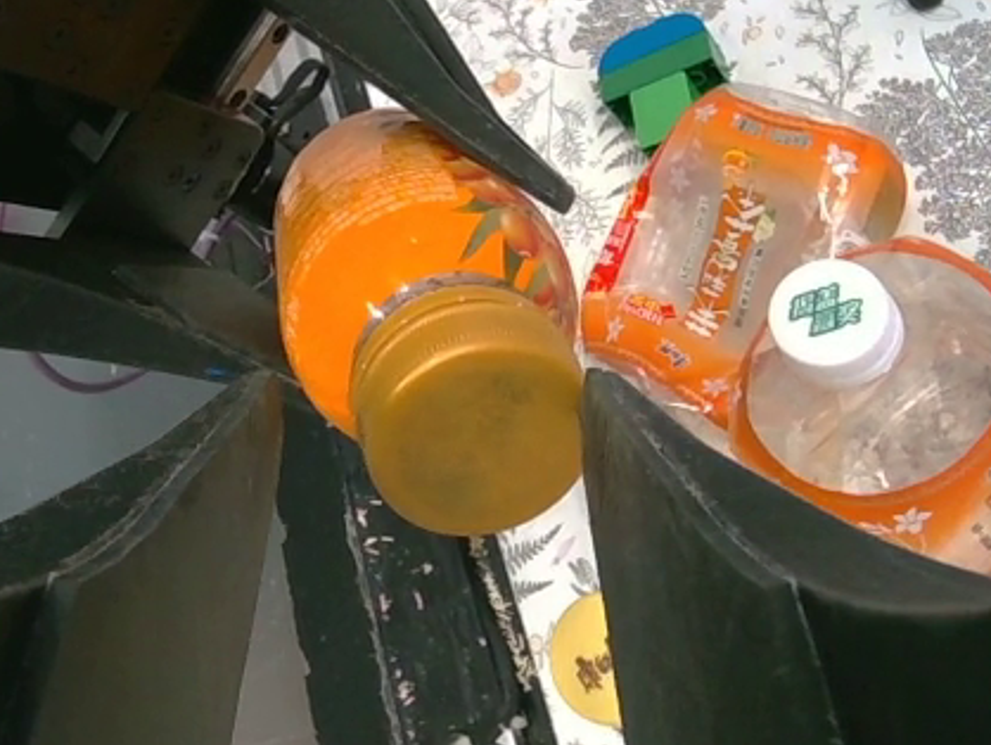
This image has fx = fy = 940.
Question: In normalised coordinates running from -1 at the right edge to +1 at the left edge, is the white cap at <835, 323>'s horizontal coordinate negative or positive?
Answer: negative

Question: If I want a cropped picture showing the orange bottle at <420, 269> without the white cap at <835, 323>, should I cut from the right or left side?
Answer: right

